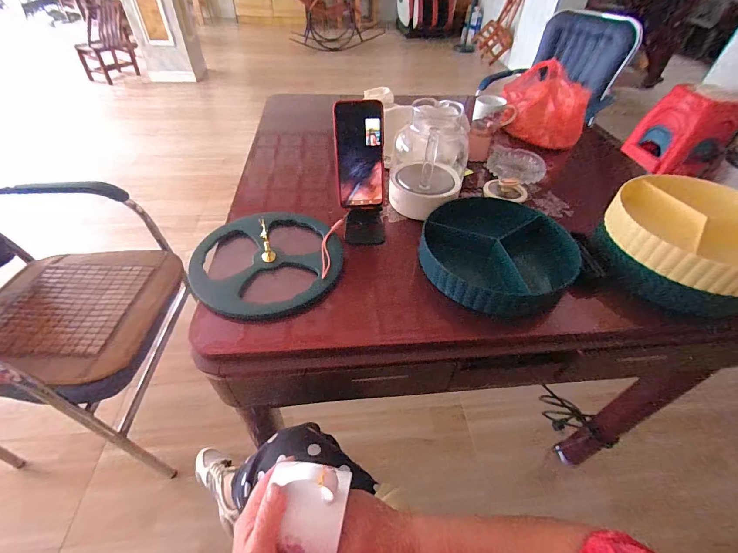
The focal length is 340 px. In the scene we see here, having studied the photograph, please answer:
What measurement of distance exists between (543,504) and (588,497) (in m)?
0.133

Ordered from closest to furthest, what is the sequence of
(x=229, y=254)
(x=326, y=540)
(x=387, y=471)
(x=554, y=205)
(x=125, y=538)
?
1. (x=326, y=540)
2. (x=229, y=254)
3. (x=554, y=205)
4. (x=125, y=538)
5. (x=387, y=471)

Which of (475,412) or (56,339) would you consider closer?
(56,339)

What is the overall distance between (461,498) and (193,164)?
249.1 cm

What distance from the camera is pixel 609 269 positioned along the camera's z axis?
55.8 cm

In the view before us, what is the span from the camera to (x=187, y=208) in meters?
1.880

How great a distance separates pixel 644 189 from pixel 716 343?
0.898 ft

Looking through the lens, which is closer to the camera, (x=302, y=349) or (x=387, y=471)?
(x=302, y=349)

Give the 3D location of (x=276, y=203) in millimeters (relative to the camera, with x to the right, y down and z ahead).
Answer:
(-168, -133, 615)

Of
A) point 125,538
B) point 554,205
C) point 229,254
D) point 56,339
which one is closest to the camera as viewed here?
point 229,254

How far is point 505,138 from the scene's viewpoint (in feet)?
3.002

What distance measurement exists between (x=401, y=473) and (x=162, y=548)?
0.712 m

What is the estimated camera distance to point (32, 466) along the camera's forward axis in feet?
3.409

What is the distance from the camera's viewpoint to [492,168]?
76.7cm

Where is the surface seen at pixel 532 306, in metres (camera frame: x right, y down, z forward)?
(0.233, 0.043, 0.480)

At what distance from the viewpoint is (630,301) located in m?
0.560

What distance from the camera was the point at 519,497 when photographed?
1043 mm

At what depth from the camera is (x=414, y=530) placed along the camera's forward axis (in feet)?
1.167

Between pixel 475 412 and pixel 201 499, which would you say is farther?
pixel 475 412

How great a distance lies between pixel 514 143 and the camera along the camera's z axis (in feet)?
3.005

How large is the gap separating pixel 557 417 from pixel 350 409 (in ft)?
2.201

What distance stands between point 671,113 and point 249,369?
2379 mm

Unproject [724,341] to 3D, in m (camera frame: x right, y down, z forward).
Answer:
(0.548, 0.100, 0.519)
